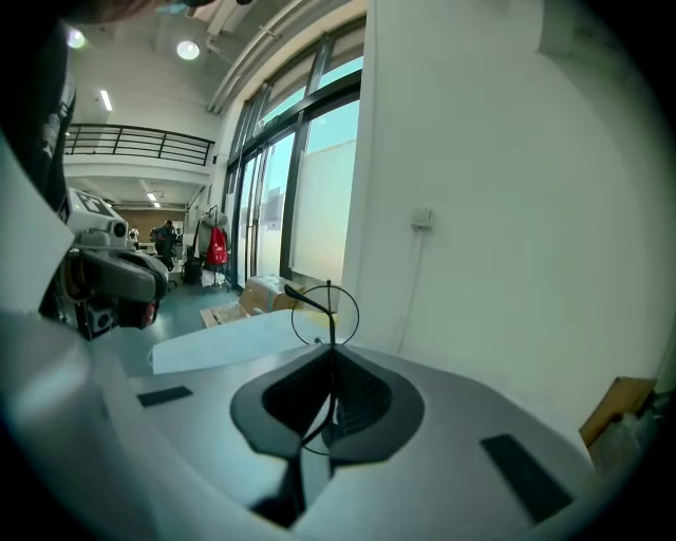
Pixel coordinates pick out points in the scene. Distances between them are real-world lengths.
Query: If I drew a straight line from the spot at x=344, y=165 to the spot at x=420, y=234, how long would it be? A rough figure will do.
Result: 38 in.
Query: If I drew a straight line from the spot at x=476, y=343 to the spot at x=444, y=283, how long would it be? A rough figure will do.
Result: 12 in.
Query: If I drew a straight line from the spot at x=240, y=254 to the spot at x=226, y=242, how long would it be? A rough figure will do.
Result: 15 in.
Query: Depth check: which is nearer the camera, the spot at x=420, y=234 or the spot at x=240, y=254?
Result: The spot at x=420, y=234.
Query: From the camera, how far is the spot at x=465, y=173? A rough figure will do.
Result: 20 in.
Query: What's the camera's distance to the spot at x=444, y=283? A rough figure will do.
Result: 24 in.
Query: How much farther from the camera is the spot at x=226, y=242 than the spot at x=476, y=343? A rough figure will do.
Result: 79 in.
